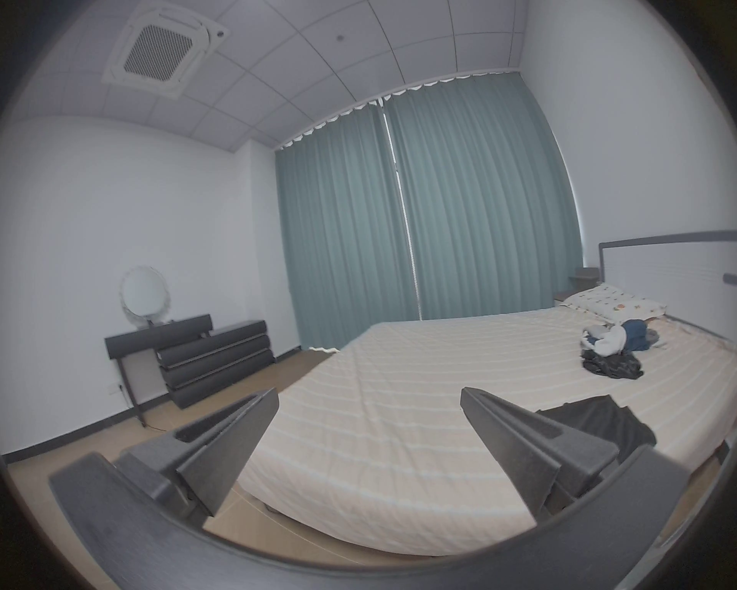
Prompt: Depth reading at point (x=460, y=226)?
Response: 1.69 metres.

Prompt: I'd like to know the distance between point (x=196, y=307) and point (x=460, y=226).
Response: 2.81 metres.

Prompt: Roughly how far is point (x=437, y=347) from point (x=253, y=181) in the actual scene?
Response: 2.68 metres.

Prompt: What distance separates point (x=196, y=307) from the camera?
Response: 1.74 metres.

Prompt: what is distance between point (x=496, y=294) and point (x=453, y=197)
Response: 0.98 metres.

